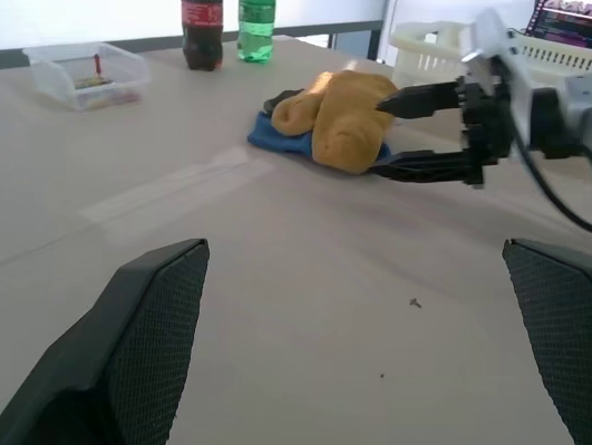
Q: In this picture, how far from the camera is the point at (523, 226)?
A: about 36.4 cm
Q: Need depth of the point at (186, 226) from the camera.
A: about 33.0 cm
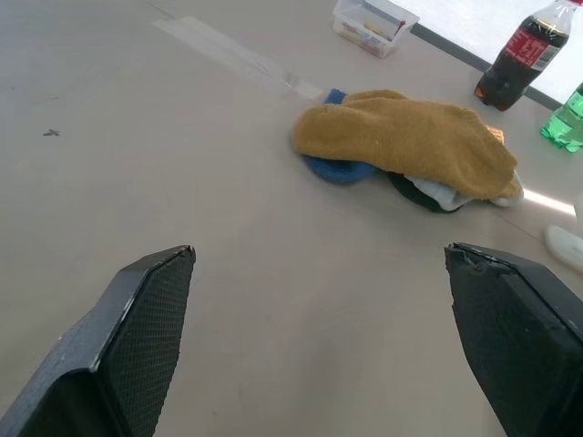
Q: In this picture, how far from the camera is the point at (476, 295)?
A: about 8.2 cm
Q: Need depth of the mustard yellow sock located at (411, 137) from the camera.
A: about 27.9 cm
